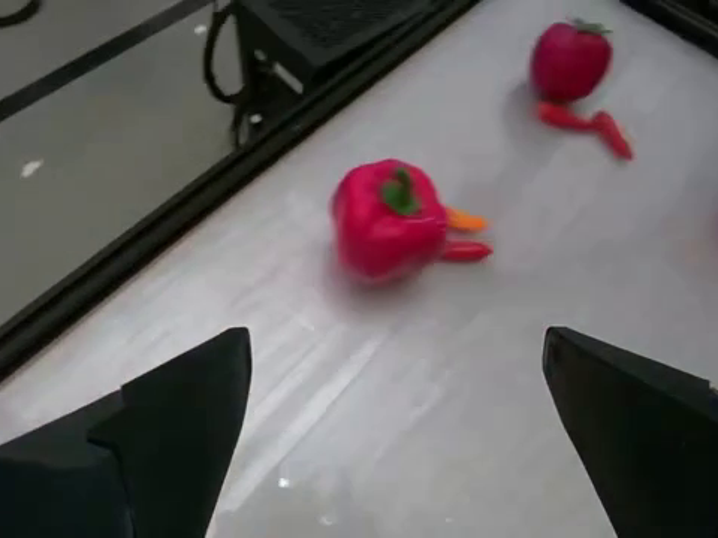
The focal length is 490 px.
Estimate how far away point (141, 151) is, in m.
1.351
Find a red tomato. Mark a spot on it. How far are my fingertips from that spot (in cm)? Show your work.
Where the fingertips would meet: pixel (398, 358), depth ≈ 11.0 cm
Red tomato: pixel (575, 51), depth ≈ 40.7 cm
Ahead = object depth - fingertip depth = 40.7 - 11.0 = 29.7 cm
Right of the fingertips ≈ 17.7 cm
Down from the fingertips ≈ -20.7 cm
Total distance = √(ahead² + right² + down²) = √(29.7² + 17.7² + (-20.7)²) = 40.3 cm
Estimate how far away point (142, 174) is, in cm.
131.8
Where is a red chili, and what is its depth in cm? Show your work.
Location: (605, 124)
Opposite edges: (597, 114), (630, 158)
Size in the image = √((630 - 597)² + (158 - 114)²) = 55 px
Physical size ≈ 5.1 cm
Distance = focal length × physical size / size in the image = 490 × 5.1 / 55 = 45.4 cm
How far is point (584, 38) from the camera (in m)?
0.405
